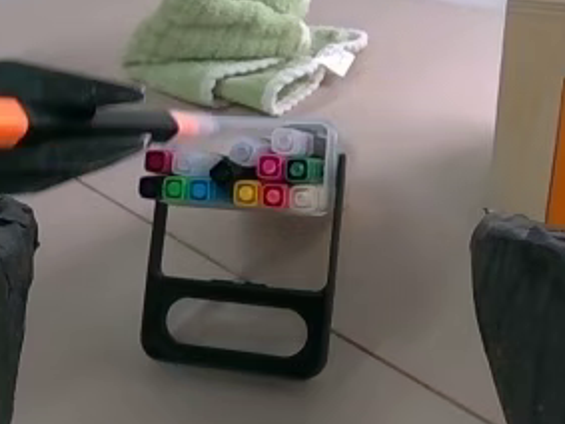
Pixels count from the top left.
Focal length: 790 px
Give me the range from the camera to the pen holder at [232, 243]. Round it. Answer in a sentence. Along the camera's viewing axis, the pen holder at [232, 243] is 16 inches out.
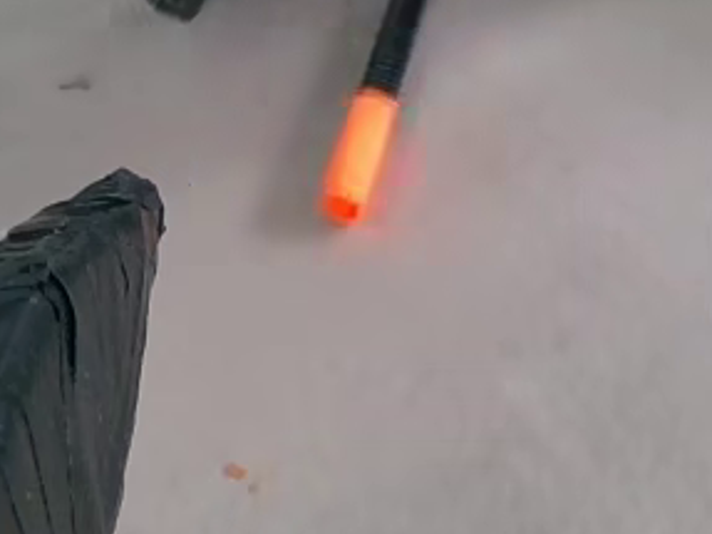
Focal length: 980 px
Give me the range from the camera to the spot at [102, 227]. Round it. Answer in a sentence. Along the camera's viewing axis, the spot at [102, 227] is 3 inches out.
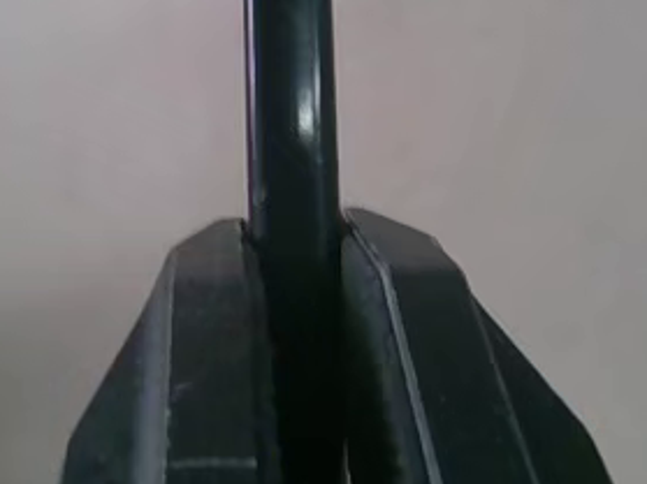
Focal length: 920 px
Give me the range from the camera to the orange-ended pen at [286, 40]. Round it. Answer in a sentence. Along the camera's viewing axis, the orange-ended pen at [286, 40] is 4 inches out.
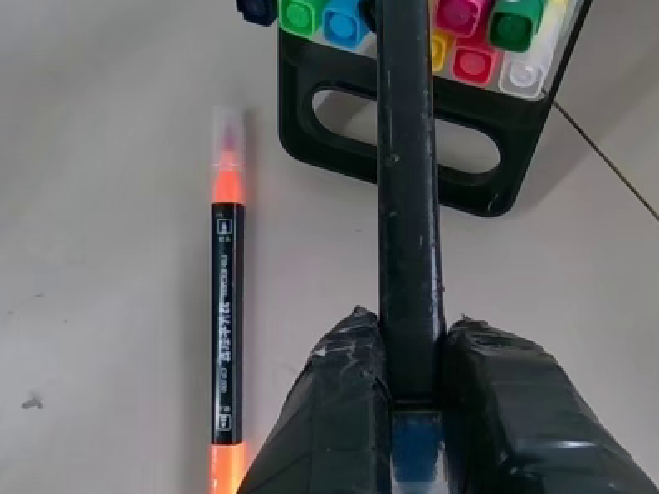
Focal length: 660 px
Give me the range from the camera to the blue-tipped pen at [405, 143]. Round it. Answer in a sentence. Along the camera's viewing axis, the blue-tipped pen at [405, 143] is 4 inches out.
